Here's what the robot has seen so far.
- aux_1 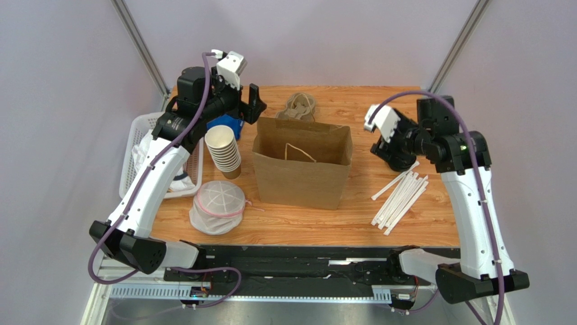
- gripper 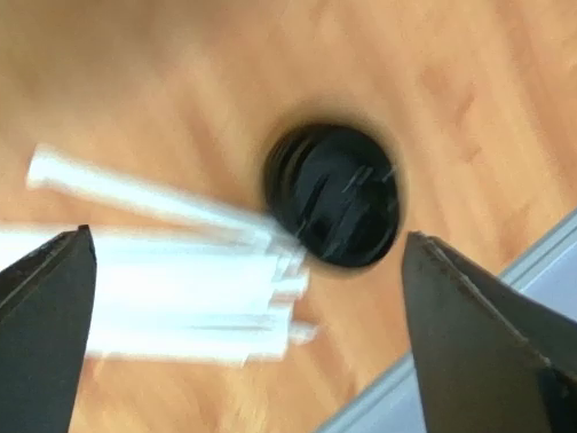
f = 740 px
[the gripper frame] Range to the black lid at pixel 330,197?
Approximately 468 millimeters.
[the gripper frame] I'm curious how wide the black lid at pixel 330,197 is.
Approximately 99 millimeters.
